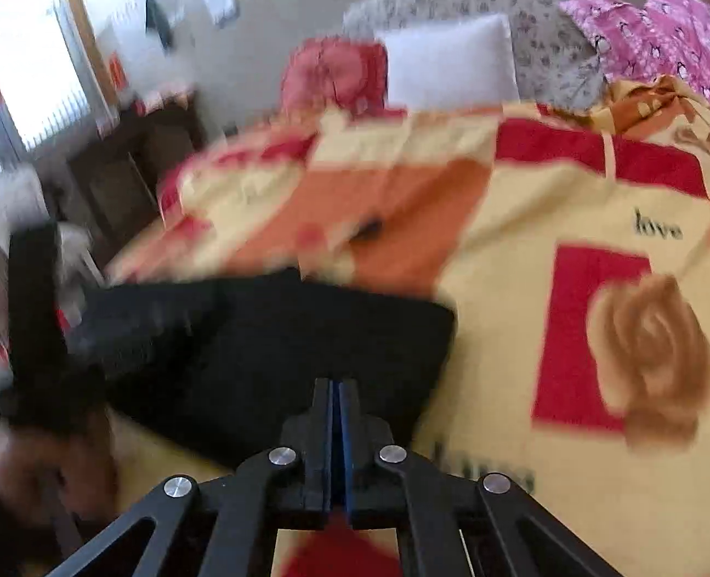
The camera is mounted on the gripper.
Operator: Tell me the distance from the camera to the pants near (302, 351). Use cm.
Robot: Maybe 16.2 cm.
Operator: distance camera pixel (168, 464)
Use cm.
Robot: Roughly 14.5 cm.
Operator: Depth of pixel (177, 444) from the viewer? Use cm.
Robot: I'd estimate 14.8 cm.
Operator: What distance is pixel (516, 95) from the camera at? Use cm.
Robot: It's about 65.8 cm away.
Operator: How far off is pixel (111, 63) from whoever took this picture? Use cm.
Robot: Approximately 150.6 cm.
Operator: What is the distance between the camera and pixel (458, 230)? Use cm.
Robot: I'd estimate 23.5 cm.
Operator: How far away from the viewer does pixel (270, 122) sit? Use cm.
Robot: Looks like 90.9 cm.
